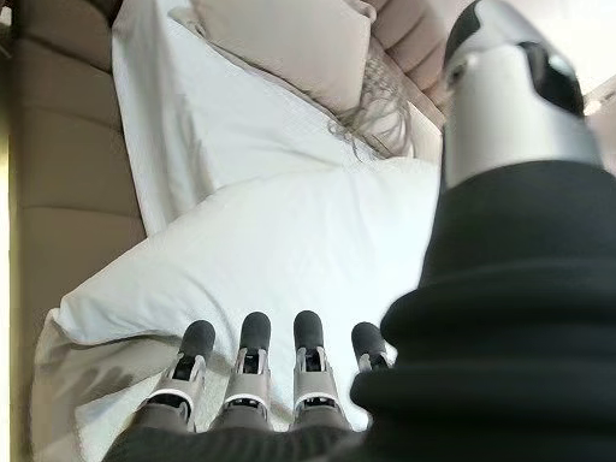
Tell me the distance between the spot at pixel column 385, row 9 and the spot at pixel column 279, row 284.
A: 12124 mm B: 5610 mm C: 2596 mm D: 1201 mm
D

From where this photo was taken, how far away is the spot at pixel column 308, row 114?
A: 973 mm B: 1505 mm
A

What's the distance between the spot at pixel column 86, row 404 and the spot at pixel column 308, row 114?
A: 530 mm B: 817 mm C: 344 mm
B

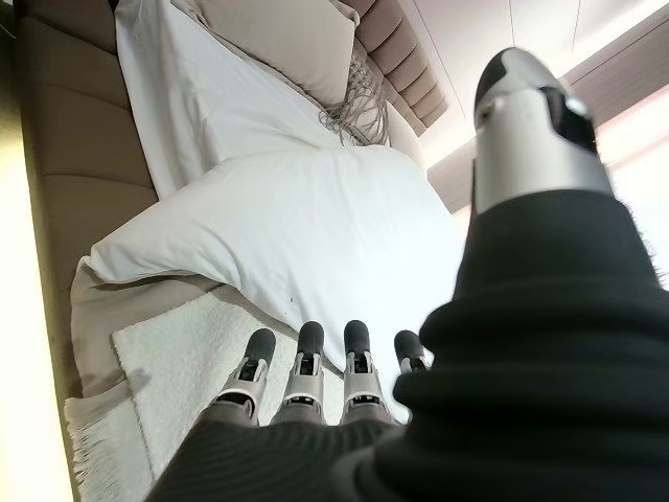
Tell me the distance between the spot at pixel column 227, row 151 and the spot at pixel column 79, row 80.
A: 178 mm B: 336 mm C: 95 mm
B

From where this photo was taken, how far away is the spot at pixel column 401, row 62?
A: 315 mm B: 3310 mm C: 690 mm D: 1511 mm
D

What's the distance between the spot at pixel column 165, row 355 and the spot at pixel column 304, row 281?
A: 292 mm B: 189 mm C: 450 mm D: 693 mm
B

